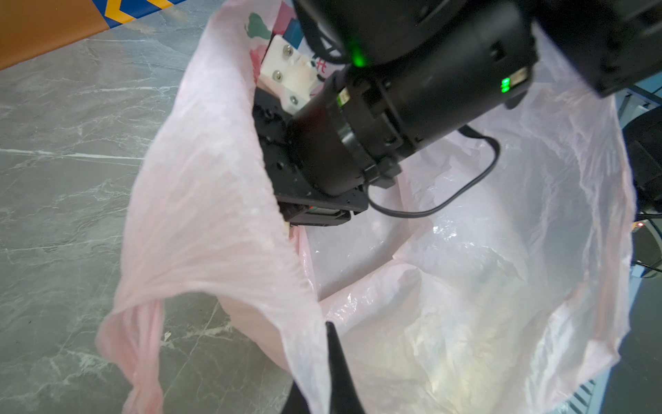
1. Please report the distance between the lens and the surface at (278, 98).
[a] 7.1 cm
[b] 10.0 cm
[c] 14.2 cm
[c] 14.2 cm
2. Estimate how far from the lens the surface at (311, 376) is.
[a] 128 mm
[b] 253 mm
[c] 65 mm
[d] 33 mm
[c] 65 mm
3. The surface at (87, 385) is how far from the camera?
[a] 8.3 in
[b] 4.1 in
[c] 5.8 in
[a] 8.3 in
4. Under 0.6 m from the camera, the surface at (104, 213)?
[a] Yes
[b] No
[a] Yes
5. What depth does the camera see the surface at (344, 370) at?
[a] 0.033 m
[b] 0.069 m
[b] 0.069 m
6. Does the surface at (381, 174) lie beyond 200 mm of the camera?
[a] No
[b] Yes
[a] No
